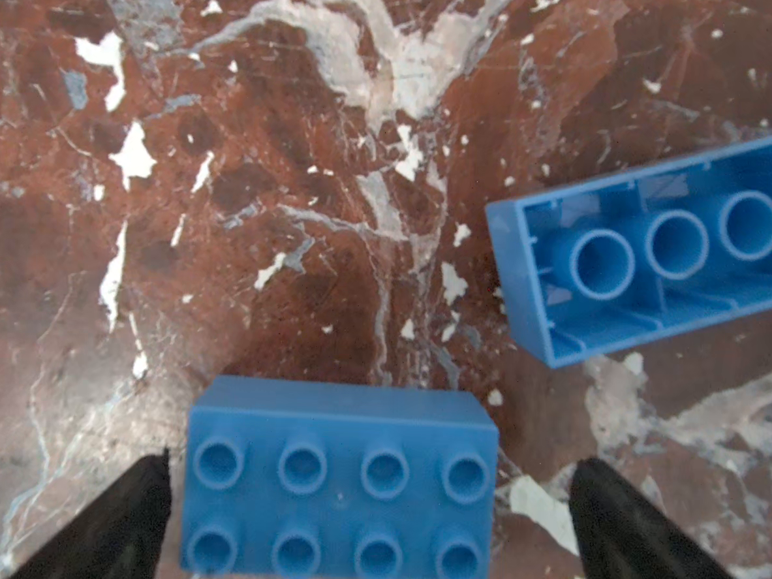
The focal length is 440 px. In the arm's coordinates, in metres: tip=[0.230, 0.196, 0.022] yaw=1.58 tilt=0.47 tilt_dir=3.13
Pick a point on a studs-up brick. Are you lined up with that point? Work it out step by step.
Studs-up brick: at (340, 483)
Where the gripper would land: (358, 478)
Gap right in the image ≈ -0.004 m
Gap up in the image ≈ 0.002 m
Image right, in the arm's axes = (cos(yaw), sin(yaw)) = (cos(1.58), sin(1.58)) = (-0.009, 1.000)
Image up, in the arm's axes = (-sin(yaw), cos(yaw)) = (-1.000, -0.009)
Move = gap right × image right + gap up × image up = -0.004 × (-0.009, 1.000) + 0.002 × (-1.000, -0.009) = (-0.002, -0.004) m
Target = tip + move = (0.230, 0.196) + (-0.002, -0.004) = (0.228, 0.192) m
Distance to move = √((-0.002)² + (-0.004)²) = 0.004 m
Lined up (within 0.02 m)? 0.004 < 0.02, so yes
